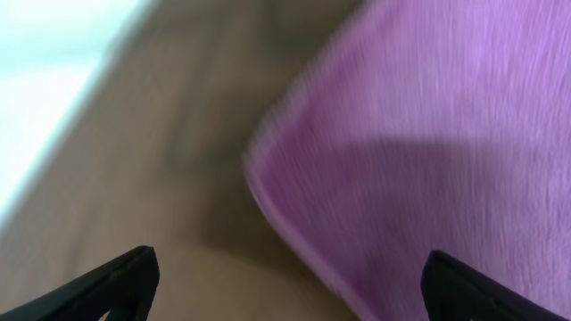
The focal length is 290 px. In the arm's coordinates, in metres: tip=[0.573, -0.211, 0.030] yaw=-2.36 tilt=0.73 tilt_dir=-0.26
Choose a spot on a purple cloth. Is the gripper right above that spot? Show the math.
Purple cloth: at (409, 164)
Where the gripper would land: (316, 250)
Offset right in the image ≈ 0.039 m
Offset up in the image ≈ 0.035 m
Image right, in the arm's axes = (cos(yaw), sin(yaw)) = (cos(-2.36), sin(-2.36)) = (-0.710, -0.704)
Image up, in the arm's axes = (-sin(yaw), cos(yaw)) = (0.704, -0.710)
Move = offset right × image right + offset up × image up = 0.039 × (-0.710, -0.704) + 0.035 × (0.704, -0.710) = (-0.003, -0.052) m
Goal = tip + move = (0.573, -0.211) + (-0.003, -0.052) = (0.570, -0.263) m
Length of the move = √((-0.003)² + (-0.052)²) = 0.052 m
Lined up (within 0.02 m)? 0.052 ≥ 0.02, so no
